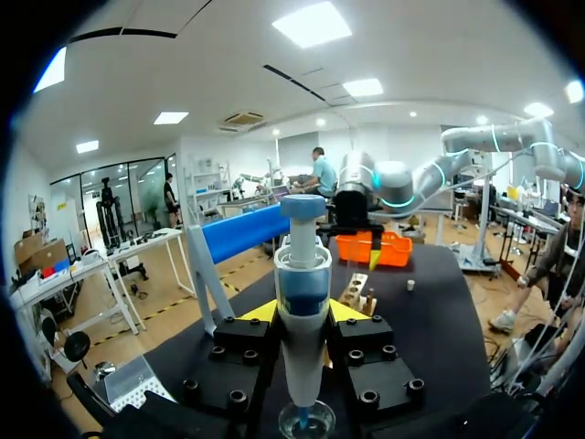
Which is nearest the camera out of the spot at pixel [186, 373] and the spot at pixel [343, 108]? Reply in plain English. That's the spot at pixel [186, 373].
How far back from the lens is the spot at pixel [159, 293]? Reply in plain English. Maybe 1.79 metres.
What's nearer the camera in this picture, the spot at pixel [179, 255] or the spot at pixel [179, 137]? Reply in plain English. the spot at pixel [179, 255]
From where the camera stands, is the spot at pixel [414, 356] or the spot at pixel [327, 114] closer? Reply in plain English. Looks like the spot at pixel [414, 356].
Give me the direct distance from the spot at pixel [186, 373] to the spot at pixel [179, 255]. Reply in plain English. It comes to 3.38 metres.
